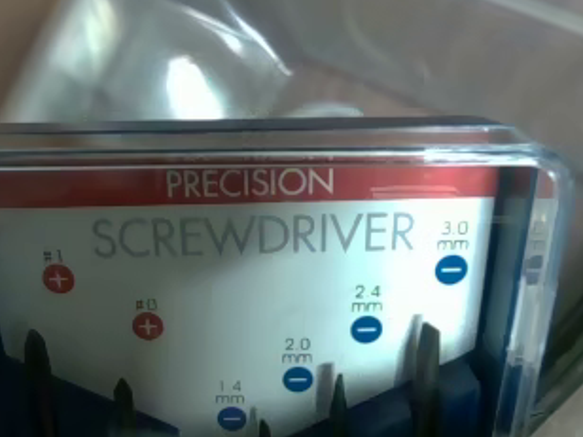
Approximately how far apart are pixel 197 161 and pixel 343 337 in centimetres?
2.8

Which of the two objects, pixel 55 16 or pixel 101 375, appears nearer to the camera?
pixel 101 375

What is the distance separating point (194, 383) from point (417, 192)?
0.119 ft

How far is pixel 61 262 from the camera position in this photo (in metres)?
0.072

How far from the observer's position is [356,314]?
0.076 m

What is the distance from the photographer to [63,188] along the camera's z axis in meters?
0.070

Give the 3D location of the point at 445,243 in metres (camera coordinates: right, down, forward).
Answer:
(0.018, 0.003, 0.075)

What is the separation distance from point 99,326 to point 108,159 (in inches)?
0.82

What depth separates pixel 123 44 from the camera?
0.851 feet

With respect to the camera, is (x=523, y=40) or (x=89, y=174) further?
(x=523, y=40)

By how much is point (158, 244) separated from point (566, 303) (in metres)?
0.163

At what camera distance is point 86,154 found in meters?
0.069

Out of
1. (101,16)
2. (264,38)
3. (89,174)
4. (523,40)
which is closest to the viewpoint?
(89,174)

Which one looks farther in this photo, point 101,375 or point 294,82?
point 294,82

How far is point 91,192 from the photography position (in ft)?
0.229

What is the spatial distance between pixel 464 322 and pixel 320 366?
0.019 metres

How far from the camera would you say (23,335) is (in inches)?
2.92

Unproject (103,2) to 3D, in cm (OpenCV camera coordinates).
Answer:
(-8.1, -9.2, 26.5)

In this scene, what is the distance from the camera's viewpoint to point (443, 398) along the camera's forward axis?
3.01 inches

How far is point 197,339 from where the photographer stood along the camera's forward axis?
0.076 m

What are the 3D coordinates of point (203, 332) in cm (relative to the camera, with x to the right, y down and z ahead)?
(-1.1, 1.4, 7.5)

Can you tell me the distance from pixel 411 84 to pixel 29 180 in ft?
0.576

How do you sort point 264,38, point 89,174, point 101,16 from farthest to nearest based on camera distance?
point 101,16 > point 264,38 > point 89,174
